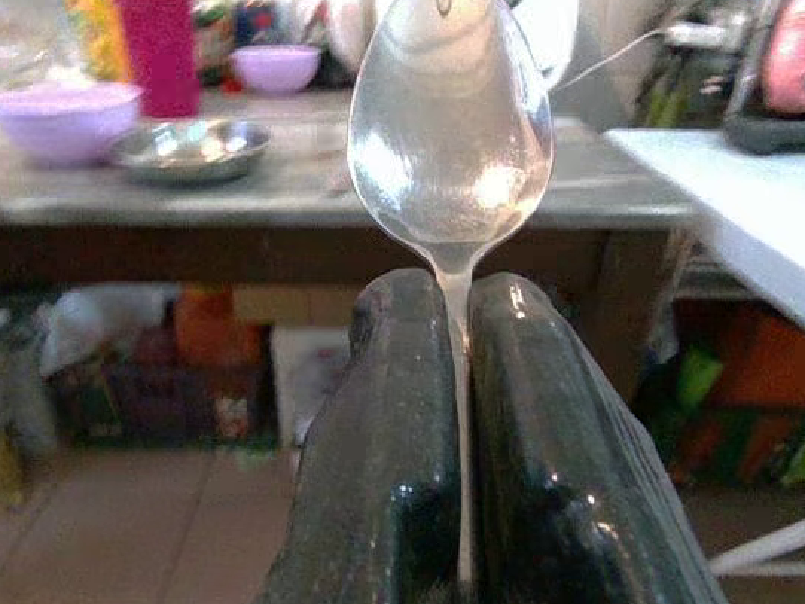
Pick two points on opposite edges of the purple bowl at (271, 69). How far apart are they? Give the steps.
True size: about 12.7 cm
Edge pixels: (234, 69), (316, 69)
Size in the image = 316 - 234 = 82 px
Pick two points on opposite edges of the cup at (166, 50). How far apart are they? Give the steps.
True size: about 8.2 cm
Edge pixels: (130, 52), (193, 49)
Size in the image = sqrt((193 - 130)^2 + (52 - 49)^2) = 63 px
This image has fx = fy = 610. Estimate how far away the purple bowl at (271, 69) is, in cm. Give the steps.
Distance = focal length * true size / size in the image = 610 * 12.7 / 82 = 94.5 cm
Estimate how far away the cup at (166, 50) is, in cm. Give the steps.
Distance = focal length * true size / size in the image = 610 * 8.2 / 63 = 79.4 cm
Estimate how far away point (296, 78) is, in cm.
95.0
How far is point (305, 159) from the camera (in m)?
0.64
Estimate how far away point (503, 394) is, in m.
0.07
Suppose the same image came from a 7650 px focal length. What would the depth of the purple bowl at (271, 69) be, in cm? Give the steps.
Distance = focal length * true size / size in the image = 7650 * 12.7 / 82 = 1184.8 cm
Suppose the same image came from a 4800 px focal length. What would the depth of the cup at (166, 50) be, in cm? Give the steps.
Distance = focal length * true size / size in the image = 4800 * 8.2 / 63 = 624.8 cm
